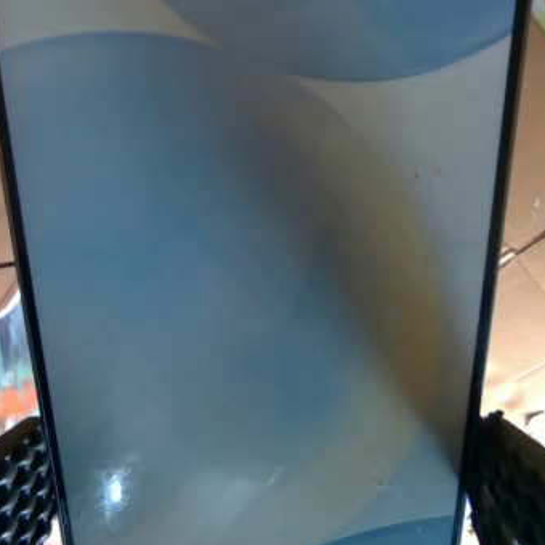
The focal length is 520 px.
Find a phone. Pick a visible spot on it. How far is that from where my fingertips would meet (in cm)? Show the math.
Where the fingertips would meet: at (244, 446), depth ≈ 9.5 cm
Phone: at (257, 117), depth ≈ 7.8 cm
Forward = object depth - fingertip depth = 7.8 - 9.5 = -1.7 cm
Right of the fingertips ≈ 0.2 cm
Down from the fingertips ≈ -5.5 cm
Distance = sqrt(forward^2 + right^2 + down^2) = sqrt((-1.7)^2 + 0.2^2 + (-5.5)^2) = 5.8 cm
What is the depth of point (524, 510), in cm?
7.8
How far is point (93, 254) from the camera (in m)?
0.082
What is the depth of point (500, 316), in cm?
88.3
